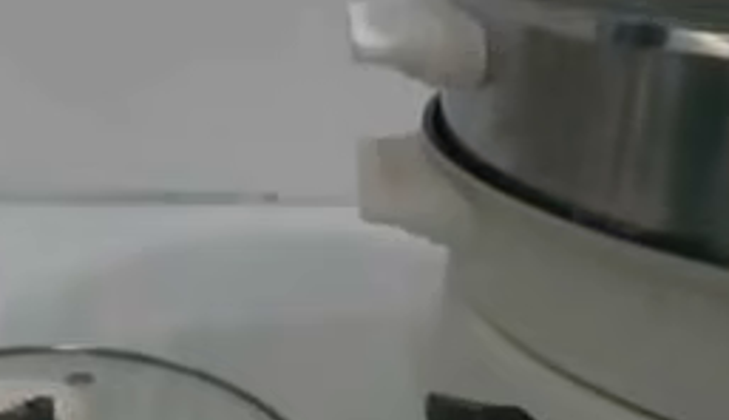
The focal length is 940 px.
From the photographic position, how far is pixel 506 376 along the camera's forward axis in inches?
13.69

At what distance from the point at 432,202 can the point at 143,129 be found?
1.244 ft

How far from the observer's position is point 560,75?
0.297 metres

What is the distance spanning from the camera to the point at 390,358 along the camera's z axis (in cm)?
50.4

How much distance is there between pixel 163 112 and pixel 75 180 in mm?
88

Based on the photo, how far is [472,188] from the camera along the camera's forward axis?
0.337 meters

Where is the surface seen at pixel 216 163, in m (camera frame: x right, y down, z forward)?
(-0.112, -0.035, 0.692)

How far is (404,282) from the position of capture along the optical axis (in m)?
0.593

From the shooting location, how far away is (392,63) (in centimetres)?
33.2

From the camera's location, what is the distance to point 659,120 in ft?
0.900

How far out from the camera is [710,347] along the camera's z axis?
0.289 m

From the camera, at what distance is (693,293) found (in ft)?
0.936

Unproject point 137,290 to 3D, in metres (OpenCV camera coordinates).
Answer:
(-0.140, 0.050, 0.559)

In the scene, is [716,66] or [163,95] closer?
[716,66]

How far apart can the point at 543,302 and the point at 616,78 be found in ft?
0.272

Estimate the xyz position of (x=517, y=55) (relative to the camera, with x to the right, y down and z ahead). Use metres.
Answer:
(0.047, -0.050, 0.312)

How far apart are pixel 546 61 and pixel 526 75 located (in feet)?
0.035

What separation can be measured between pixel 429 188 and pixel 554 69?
0.075 m

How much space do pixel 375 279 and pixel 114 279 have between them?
0.163 m

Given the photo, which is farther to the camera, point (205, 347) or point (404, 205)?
point (205, 347)

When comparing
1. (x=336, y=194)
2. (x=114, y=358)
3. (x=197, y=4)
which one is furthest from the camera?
(x=336, y=194)

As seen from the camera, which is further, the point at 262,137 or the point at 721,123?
the point at 262,137

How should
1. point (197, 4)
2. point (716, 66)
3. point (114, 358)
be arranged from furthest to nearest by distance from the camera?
1. point (197, 4)
2. point (114, 358)
3. point (716, 66)
